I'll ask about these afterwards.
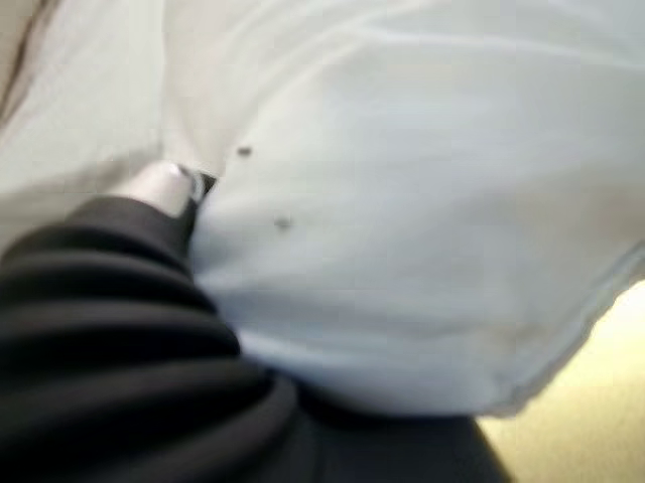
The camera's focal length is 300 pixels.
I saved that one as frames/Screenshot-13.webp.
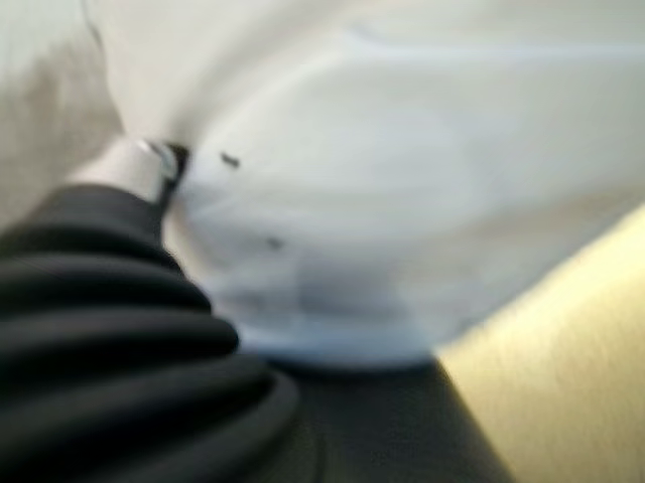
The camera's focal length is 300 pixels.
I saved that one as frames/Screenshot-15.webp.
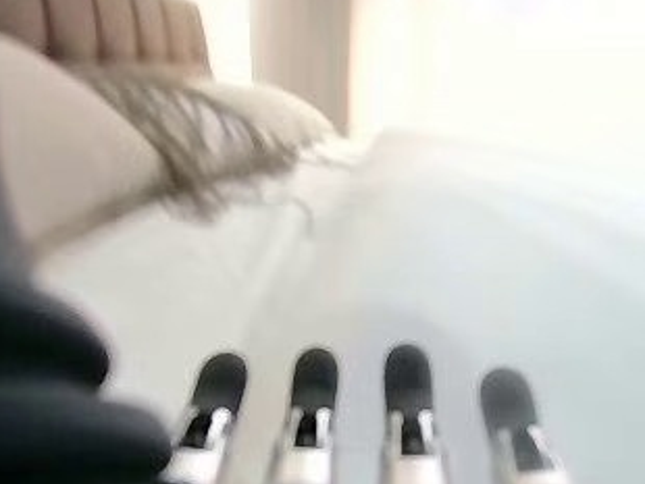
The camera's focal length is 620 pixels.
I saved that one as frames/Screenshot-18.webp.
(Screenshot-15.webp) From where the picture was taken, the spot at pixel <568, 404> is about 353 millimeters away.
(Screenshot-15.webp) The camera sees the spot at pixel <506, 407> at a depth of 369 millimeters.
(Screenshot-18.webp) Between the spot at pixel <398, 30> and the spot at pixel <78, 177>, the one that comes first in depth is the spot at pixel <78, 177>.
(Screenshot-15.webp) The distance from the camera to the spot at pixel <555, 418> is 353 millimeters.
